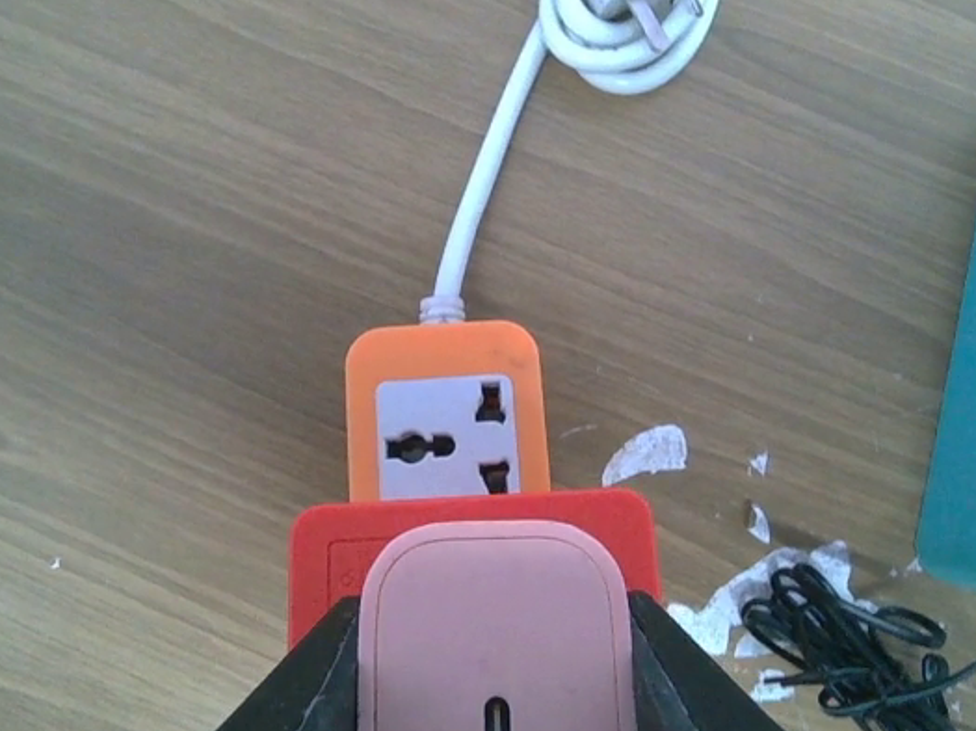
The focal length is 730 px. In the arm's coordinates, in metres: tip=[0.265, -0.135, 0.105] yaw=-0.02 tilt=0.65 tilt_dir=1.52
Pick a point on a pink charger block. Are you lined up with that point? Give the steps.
Pink charger block: pixel (495, 581)
Going straight down, the gripper lands at: (493, 645)
Gap right in the image ≈ 0.000 m
Gap up in the image ≈ 0.009 m
Image right, in the arm's axes = (cos(yaw), sin(yaw)) = (cos(-0.02), sin(-0.02)) = (1.000, -0.020)
Image up, in the arm's axes = (-sin(yaw), cos(yaw)) = (0.020, 1.000)
Move = gap right * image right + gap up * image up = 0.000 * (1.000, -0.020) + 0.009 * (0.020, 1.000) = (0.000, 0.009) m
Target = tip + move = (0.265, -0.135) + (0.000, 0.009) = (0.265, -0.126) m
Distance to move = sqrt(0.000^2 + 0.009^2) = 0.009 m
Lined up (within 0.02 m)? 0.009 < 0.02, so yes
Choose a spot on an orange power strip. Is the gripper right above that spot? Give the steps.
Orange power strip: pixel (445, 345)
Going straight down, the gripper lands at: (493, 645)
Gap right in the image ≈ -0.009 m
Gap up in the image ≈ 0.060 m
Image right, in the arm's axes = (cos(yaw), sin(yaw)) = (cos(-0.02), sin(-0.02)) = (1.000, -0.020)
Image up, in the arm's axes = (-sin(yaw), cos(yaw)) = (0.020, 1.000)
Move = gap right * image right + gap up * image up = -0.009 * (1.000, -0.020) + 0.060 * (0.020, 1.000) = (-0.008, 0.060) m
Target = tip + move = (0.265, -0.135) + (-0.008, 0.060) = (0.257, -0.075) m
Distance to move = sqrt((-0.008)^2 + 0.060^2) = 0.061 m
Lined up (within 0.02 m)? 0.061 >= 0.02, so no
